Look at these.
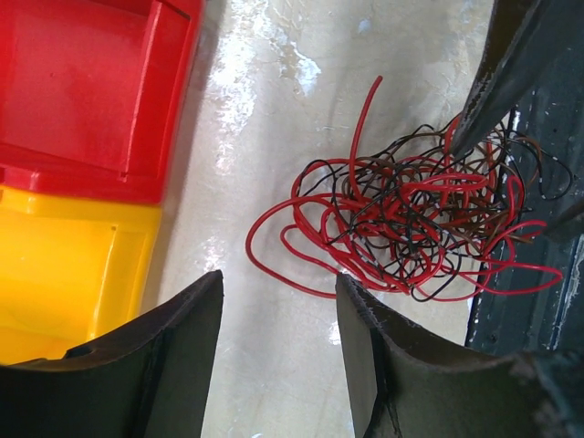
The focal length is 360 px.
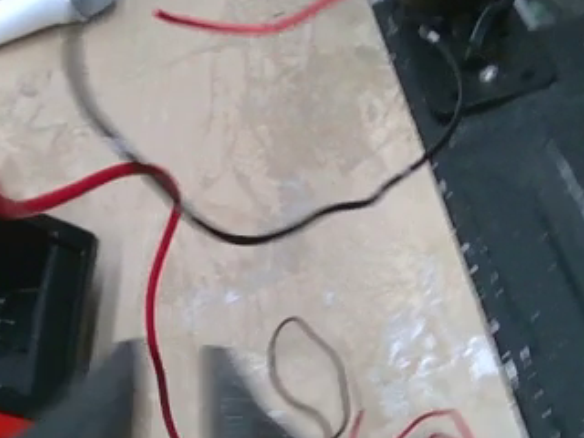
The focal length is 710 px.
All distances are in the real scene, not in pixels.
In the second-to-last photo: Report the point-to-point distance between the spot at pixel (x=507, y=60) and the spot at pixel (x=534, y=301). 0.220 meters
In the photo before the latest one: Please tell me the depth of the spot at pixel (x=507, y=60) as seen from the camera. 0.093 meters
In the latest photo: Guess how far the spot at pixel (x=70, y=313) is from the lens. 0.365 meters
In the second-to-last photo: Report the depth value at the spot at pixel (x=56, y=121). 0.224 meters
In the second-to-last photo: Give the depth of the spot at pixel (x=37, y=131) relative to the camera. 0.225 meters
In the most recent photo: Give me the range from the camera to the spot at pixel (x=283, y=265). 0.397 meters
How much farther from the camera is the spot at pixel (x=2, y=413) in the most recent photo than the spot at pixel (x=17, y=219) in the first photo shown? 0.082 meters
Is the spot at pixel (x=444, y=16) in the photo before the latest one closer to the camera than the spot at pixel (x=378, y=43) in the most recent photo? yes
